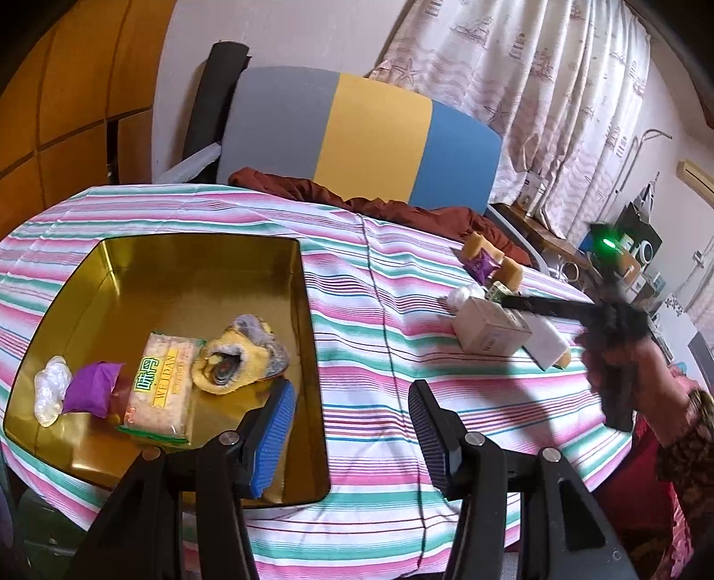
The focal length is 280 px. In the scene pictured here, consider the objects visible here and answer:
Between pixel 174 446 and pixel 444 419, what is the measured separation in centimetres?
18.4

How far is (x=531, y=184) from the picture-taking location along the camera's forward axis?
1.083 meters

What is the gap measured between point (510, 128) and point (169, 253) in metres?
1.430

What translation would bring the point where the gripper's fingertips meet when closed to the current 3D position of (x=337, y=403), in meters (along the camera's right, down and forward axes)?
(-0.012, 0.043, 0.094)

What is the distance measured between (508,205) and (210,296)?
1418 millimetres

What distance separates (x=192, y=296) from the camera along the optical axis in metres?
0.272

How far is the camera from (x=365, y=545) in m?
0.143

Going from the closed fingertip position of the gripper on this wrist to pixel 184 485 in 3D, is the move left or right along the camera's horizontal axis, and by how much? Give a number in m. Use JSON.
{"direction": "left", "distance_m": 0.050}

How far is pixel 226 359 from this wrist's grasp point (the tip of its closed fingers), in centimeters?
10.1

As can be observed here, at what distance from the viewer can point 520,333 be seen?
303mm

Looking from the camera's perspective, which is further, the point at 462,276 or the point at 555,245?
the point at 555,245

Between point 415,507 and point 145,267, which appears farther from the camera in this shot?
point 145,267

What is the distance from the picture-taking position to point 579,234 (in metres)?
1.308

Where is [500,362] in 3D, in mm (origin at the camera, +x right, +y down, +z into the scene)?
(198, 67, 320)

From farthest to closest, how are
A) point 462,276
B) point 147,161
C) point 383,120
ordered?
point 147,161 → point 383,120 → point 462,276

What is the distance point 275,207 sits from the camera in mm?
450

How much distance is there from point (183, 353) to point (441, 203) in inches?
42.24

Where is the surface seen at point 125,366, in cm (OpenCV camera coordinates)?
(-21.1, 5.1, 18.9)

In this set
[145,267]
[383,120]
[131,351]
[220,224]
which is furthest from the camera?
[383,120]

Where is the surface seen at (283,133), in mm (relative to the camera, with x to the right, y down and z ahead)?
(-240, -630, 801)

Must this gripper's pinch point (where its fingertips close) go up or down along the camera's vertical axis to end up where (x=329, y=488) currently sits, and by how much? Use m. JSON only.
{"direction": "down", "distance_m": 0.061}

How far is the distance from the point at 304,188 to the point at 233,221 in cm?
24.6

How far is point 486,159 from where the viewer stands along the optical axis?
939 millimetres

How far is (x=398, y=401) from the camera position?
241 mm

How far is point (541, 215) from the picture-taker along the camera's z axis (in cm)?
112.6

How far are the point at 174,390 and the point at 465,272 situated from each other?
48.4 cm

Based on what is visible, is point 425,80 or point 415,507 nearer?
point 415,507
